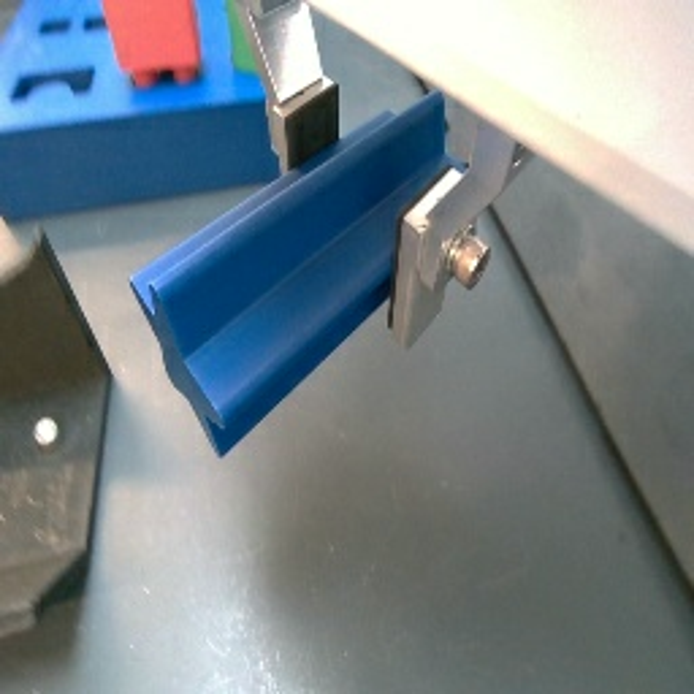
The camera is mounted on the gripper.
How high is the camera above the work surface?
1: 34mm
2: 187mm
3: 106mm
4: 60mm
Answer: 2
